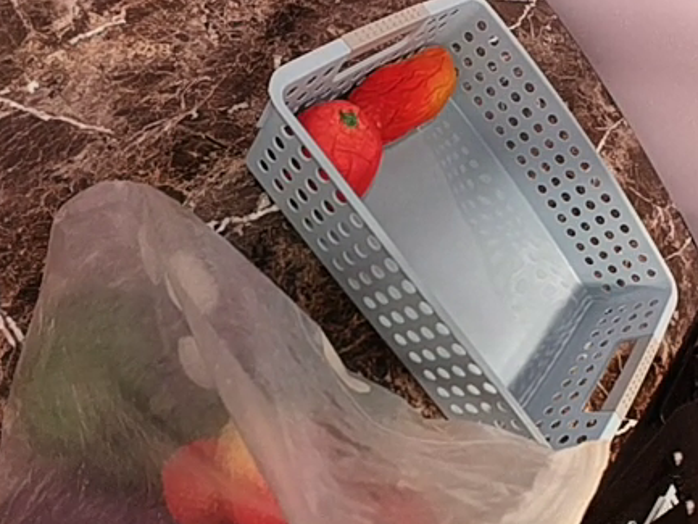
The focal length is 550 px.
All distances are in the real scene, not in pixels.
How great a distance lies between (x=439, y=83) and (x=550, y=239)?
17.0 centimetres

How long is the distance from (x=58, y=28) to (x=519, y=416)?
1.224ft

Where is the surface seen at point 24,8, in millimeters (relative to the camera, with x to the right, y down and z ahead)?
(-219, -170, 302)

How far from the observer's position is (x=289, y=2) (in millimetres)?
401

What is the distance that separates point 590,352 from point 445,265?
13.8 centimetres

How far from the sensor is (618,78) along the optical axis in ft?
2.079

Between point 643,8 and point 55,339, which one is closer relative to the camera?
point 55,339

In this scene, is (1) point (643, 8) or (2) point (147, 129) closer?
(2) point (147, 129)

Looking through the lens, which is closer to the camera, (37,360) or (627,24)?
(37,360)

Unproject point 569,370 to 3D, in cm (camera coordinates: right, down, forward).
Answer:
(17.0, 8.3, 39.7)

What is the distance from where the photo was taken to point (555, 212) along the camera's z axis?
0.435 m

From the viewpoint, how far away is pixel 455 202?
16.27 inches

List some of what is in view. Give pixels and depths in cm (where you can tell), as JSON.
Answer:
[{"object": "blue basket", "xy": [371, 263], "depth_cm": 30.0}, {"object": "red tomato", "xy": [339, 142]}]

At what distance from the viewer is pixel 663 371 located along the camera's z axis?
1.608 ft

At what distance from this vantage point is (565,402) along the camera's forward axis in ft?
1.201

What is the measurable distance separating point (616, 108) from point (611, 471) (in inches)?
16.49

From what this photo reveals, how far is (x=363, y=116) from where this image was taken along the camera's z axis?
31.9 centimetres

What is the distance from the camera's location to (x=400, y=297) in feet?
0.986
